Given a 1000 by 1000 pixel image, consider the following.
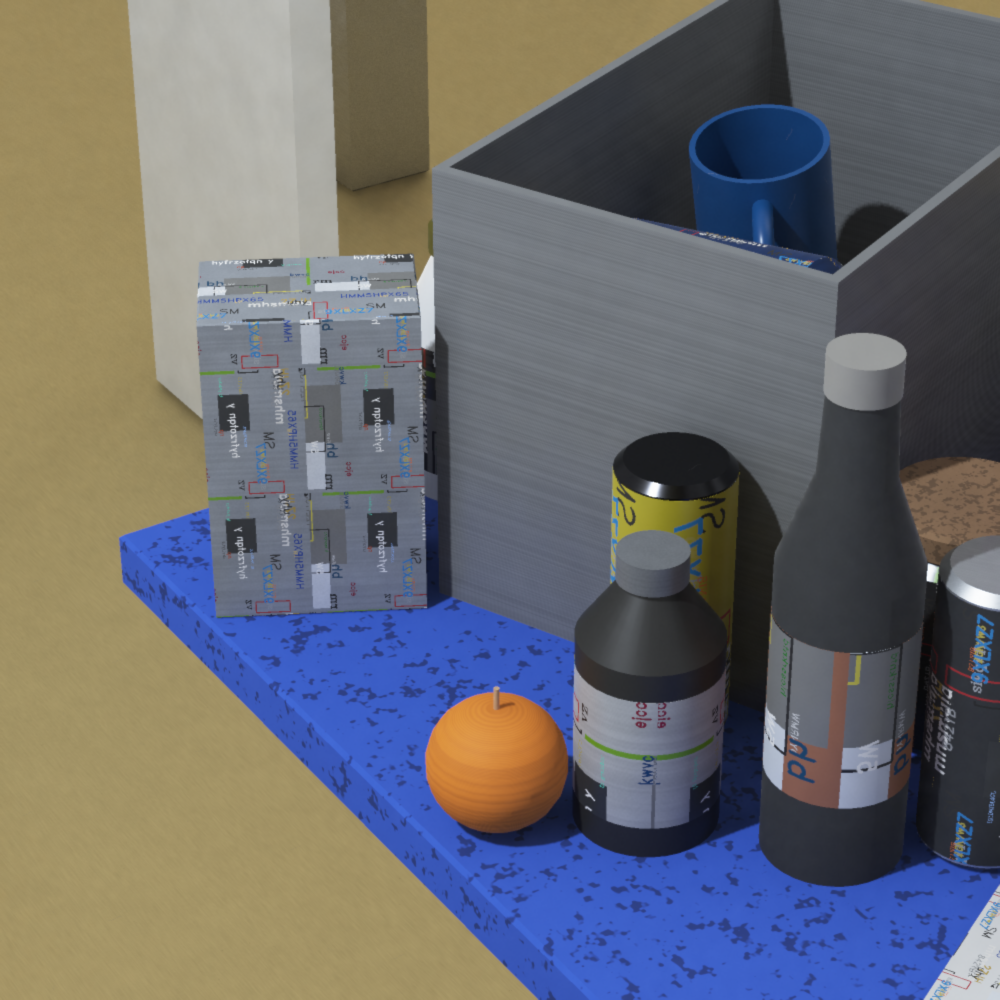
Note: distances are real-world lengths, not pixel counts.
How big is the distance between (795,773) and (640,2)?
3602 mm

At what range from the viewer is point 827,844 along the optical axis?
112.3 centimetres

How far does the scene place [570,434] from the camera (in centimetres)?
123.2

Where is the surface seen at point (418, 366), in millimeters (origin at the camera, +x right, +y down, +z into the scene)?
(-36, -60, 1245)

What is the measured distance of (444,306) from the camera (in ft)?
4.075

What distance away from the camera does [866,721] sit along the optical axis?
1.092m

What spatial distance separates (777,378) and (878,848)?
0.197 m

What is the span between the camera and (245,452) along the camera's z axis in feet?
4.136

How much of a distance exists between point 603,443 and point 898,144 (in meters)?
0.297

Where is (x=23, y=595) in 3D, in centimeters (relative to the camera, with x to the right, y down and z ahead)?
(-52.4, 10.5, 305.4)

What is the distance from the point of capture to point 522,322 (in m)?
1.220

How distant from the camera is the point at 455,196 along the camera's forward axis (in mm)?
1210

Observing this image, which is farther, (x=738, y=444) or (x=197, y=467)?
(x=197, y=467)

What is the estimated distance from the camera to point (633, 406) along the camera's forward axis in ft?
3.951

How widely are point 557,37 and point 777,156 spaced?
313.8 cm

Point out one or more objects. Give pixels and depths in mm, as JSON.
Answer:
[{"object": "box", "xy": [313, 433], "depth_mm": 1258}, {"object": "mug", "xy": [764, 155], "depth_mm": 1375}]

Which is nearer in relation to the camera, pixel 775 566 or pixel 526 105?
pixel 775 566

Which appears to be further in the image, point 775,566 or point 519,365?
point 519,365
